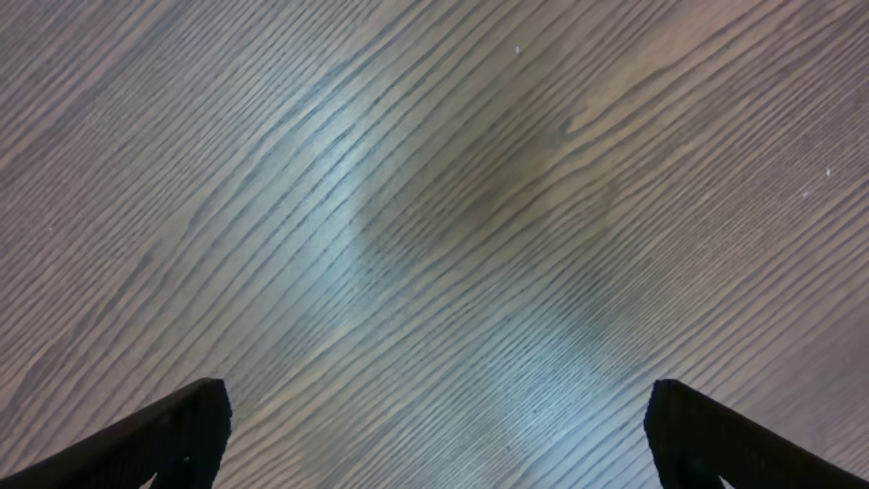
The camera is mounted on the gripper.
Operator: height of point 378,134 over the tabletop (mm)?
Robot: 0
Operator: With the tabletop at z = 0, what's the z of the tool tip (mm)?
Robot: 190
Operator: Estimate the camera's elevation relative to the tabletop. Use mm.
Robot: 276
